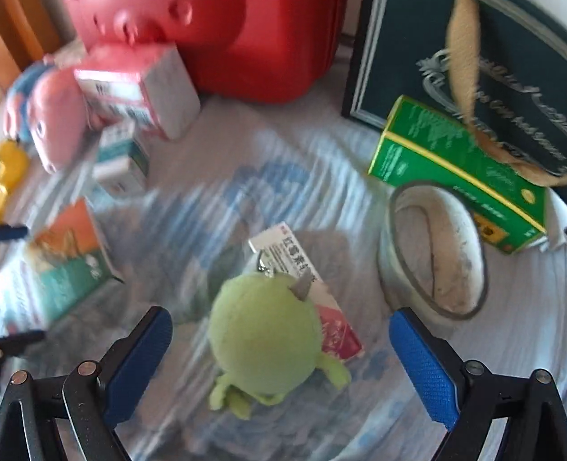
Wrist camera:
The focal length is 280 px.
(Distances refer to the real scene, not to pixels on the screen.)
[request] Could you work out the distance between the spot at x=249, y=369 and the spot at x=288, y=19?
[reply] It's about 21.4 centimetres.
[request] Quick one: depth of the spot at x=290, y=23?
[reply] Roughly 15.3 centimetres.
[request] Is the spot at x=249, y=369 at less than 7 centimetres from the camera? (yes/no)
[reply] No.
